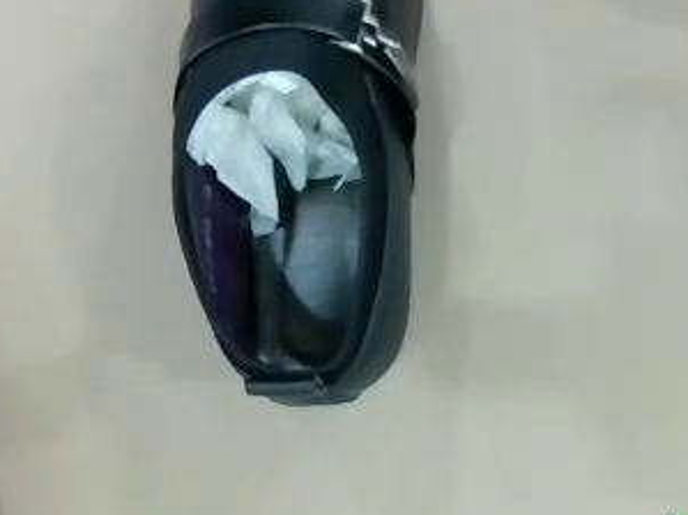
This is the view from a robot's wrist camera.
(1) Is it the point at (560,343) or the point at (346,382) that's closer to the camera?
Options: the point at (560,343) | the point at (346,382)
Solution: the point at (346,382)
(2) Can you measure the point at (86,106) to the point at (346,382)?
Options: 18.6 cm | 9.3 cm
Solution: 18.6 cm
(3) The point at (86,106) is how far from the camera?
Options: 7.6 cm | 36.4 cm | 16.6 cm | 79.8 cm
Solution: 36.4 cm
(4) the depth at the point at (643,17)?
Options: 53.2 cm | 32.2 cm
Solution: 32.2 cm
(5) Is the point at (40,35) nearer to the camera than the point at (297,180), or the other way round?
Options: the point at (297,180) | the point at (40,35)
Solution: the point at (297,180)
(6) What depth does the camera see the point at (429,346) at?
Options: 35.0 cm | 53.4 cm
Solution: 35.0 cm
